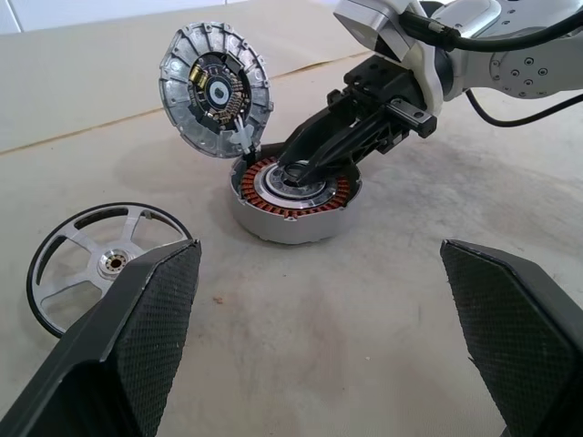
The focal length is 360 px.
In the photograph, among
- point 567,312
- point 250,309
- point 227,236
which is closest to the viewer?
point 567,312

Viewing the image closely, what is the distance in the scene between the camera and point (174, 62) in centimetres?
22.4

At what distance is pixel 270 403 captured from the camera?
166mm

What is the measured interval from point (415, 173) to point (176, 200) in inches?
7.96

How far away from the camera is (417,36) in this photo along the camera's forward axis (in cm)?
19.2

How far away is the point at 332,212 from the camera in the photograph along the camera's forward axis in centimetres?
22.5

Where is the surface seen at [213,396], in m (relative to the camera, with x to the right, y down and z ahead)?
(-0.036, 0.084, 0.167)

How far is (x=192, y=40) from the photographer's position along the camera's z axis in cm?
23.0

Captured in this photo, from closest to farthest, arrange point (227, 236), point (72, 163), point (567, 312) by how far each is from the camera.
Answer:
point (567, 312)
point (227, 236)
point (72, 163)

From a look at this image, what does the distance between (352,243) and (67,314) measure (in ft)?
0.580

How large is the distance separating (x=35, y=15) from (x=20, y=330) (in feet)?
1.920

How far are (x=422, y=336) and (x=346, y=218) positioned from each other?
3.40 inches

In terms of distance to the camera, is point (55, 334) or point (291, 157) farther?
point (291, 157)

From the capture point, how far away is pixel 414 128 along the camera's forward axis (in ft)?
0.722

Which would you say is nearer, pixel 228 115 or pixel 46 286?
pixel 46 286

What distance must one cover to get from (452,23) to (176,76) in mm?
192

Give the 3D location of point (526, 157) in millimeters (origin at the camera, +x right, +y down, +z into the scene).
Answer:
(229, -62, 340)

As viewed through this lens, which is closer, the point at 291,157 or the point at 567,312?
the point at 567,312

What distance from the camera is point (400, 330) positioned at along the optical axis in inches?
7.73

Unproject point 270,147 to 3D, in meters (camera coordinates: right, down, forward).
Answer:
(-0.016, -0.057, 0.277)

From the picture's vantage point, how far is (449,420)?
0.533ft

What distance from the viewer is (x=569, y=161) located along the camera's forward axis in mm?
338

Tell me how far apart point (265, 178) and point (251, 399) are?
0.479 ft
